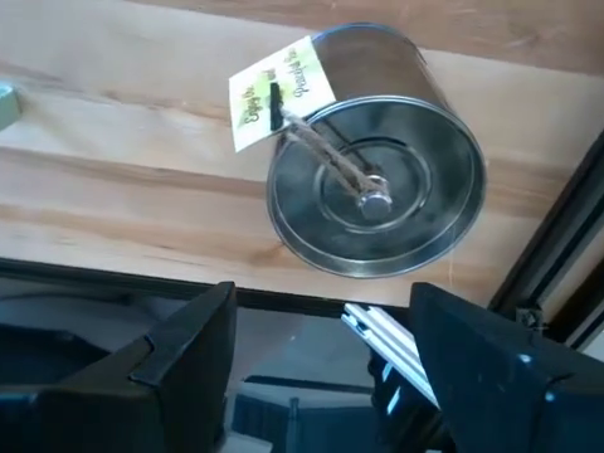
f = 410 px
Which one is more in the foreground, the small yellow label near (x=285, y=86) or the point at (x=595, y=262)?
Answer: It's the small yellow label near (x=285, y=86).
